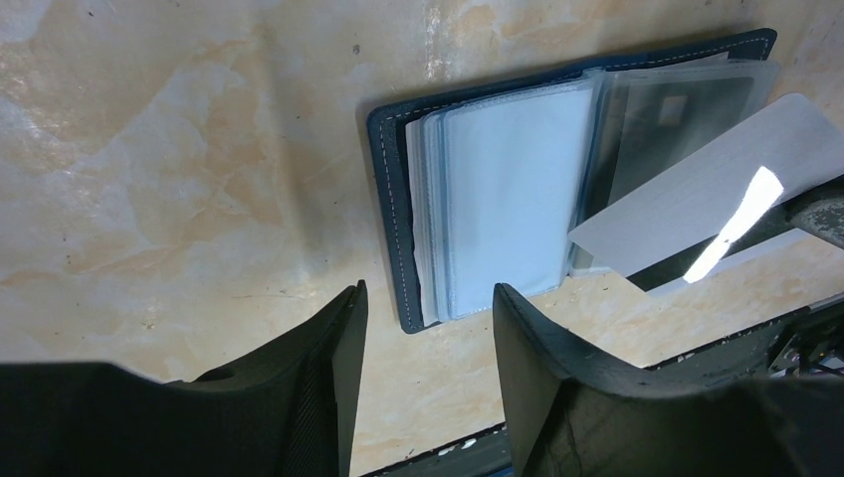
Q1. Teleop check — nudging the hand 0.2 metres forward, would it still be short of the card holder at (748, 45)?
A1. No.

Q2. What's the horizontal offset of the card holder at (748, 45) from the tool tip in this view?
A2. Right by 0.123 metres.

